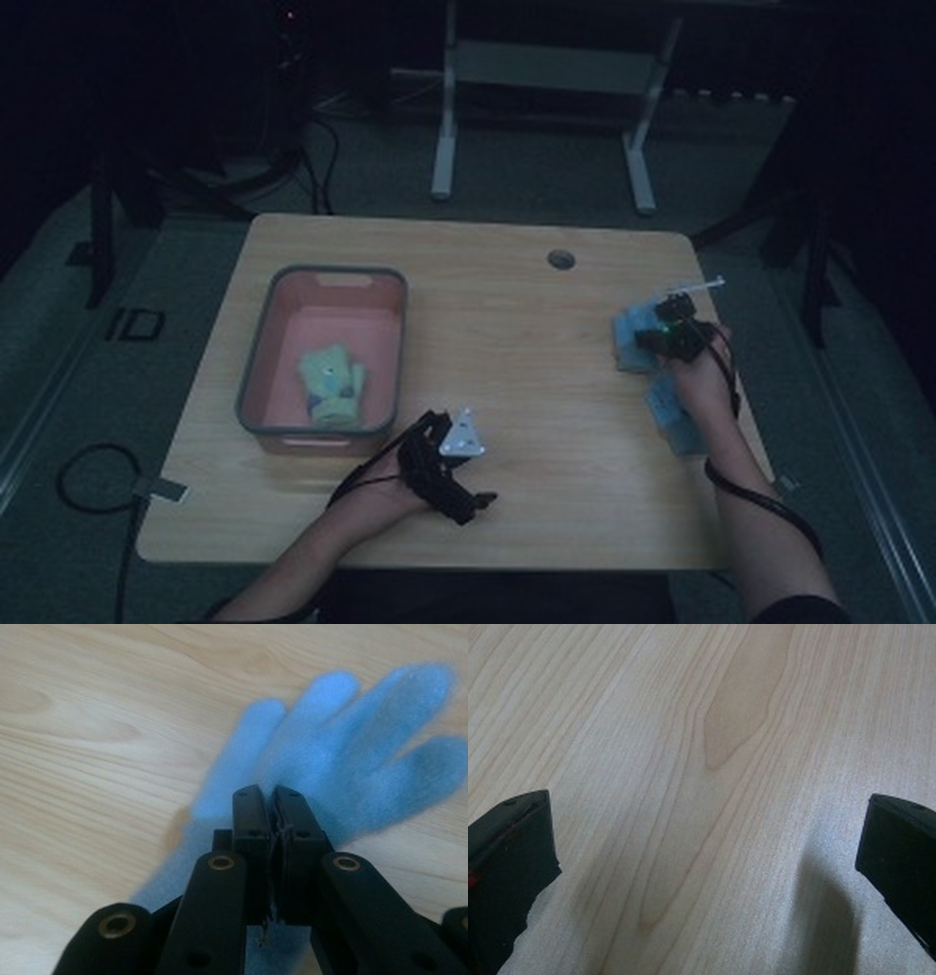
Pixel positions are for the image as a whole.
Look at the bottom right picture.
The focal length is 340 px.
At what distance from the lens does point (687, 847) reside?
4.46 inches

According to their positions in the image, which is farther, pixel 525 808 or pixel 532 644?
pixel 532 644

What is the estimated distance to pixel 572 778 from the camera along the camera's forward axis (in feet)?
0.404

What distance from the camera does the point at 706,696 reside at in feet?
0.465

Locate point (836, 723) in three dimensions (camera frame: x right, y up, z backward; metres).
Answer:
(0.052, 0.030, -0.137)

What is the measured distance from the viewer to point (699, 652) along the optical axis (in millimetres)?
153

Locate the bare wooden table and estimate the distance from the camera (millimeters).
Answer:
[719,703], 140 millimeters

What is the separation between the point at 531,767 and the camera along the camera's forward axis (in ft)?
0.409

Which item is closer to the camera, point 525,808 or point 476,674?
point 525,808

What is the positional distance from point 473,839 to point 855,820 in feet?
0.367

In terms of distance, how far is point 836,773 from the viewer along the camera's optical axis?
0.418ft

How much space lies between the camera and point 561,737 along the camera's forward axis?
13.1 centimetres

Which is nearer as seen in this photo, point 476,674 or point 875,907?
point 875,907

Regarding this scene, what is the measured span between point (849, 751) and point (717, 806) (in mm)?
55

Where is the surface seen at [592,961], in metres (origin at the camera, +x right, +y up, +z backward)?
(-0.032, -0.047, -0.097)

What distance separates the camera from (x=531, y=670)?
147 mm

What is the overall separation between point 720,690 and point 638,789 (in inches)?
2.22
